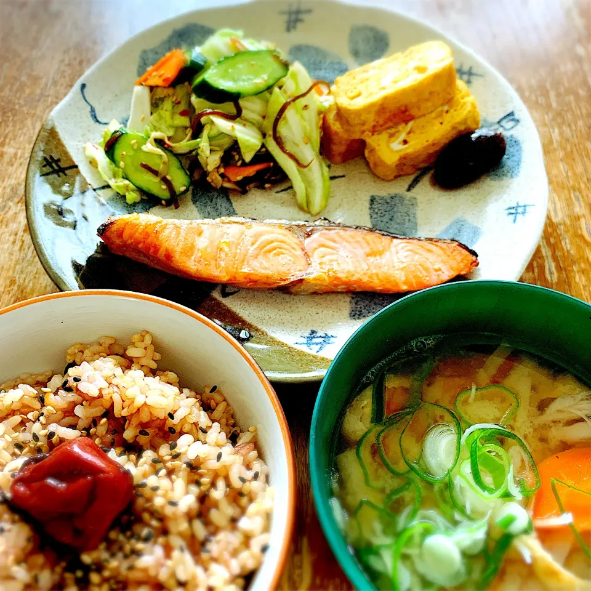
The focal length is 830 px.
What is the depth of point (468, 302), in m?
0.267
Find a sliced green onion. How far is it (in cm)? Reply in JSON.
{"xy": [419, 438], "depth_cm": 26.4}
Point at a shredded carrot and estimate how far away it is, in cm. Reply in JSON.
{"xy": [164, 69], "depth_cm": 36.1}
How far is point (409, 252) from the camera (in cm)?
32.6
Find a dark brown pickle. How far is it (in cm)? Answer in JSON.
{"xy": [468, 158], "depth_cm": 34.2}
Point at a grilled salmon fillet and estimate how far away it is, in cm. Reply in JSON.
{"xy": [289, 253], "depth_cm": 32.3}
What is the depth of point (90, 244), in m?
0.325
